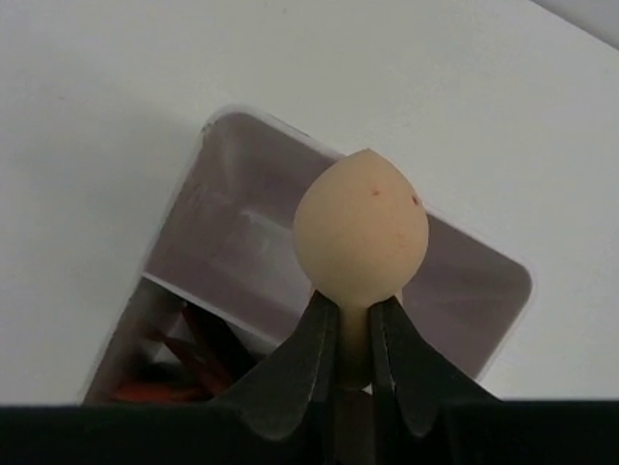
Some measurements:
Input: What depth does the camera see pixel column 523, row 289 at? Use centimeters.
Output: That's 14.8cm.
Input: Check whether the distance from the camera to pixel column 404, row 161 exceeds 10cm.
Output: yes
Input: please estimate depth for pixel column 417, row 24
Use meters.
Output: Depth: 0.293m.
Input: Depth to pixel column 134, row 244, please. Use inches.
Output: Roughly 10.6in from the viewpoint.
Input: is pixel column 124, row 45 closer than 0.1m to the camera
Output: no
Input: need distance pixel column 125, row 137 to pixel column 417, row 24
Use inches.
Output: Around 6.1in, point to point.
